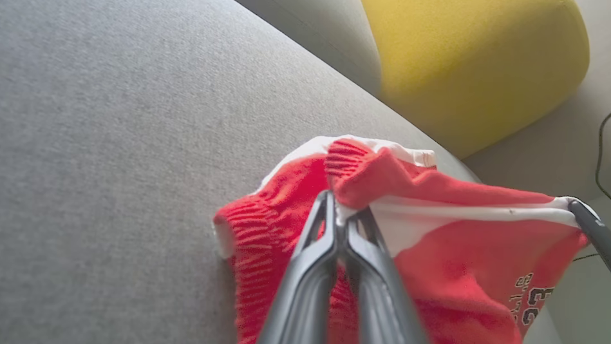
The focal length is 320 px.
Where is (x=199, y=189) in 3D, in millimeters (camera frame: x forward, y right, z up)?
(149, -47, -8)

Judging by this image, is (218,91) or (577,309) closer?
(218,91)

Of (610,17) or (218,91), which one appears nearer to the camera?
(218,91)

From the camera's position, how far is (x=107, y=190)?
12.3 cm

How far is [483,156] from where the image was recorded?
30.81 inches

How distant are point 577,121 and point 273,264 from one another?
0.830 m

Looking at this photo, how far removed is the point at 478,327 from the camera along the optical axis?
0.400ft

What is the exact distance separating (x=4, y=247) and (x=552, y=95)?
819 millimetres

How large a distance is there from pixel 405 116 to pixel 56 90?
0.625 m

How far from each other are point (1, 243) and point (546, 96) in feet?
2.654

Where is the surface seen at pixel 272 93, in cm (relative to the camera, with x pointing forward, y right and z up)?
(22.9, -2.3, 5.6)

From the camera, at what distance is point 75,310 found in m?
0.101

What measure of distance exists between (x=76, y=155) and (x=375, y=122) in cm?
27.6

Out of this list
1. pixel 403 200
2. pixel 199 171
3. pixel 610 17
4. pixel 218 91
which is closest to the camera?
pixel 403 200

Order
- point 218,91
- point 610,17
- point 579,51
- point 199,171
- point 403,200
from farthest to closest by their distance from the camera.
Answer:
point 610,17
point 579,51
point 218,91
point 199,171
point 403,200

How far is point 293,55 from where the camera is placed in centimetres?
29.2

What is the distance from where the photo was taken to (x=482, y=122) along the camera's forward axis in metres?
0.668

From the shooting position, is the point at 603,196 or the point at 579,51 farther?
the point at 603,196

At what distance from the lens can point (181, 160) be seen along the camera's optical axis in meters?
0.150

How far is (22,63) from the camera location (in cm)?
12.6

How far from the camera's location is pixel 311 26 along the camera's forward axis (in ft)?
1.614

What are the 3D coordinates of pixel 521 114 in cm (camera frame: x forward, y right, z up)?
(64.9, 48.0, 12.9)

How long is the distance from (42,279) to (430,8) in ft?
2.443
